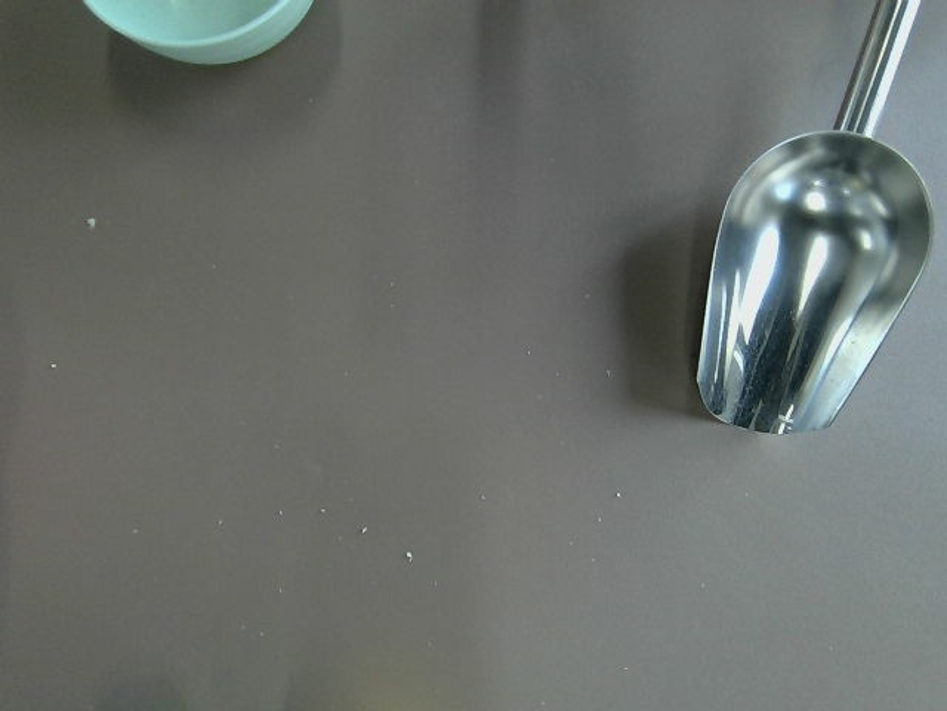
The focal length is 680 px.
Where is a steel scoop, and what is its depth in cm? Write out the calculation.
Location: (823, 237)
Opposite edges: (748, 169), (920, 267)
Apparent span = √((920 - 748)² + (267 - 169)²) = 198 px
Actual span ≈ 9.2 cm
Distance = focal length · actual span / apparent span = 680 · 9.2 / 198 = 31.6 cm
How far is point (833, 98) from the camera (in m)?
0.369
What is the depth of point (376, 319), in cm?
37.0
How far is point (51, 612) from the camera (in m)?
0.363
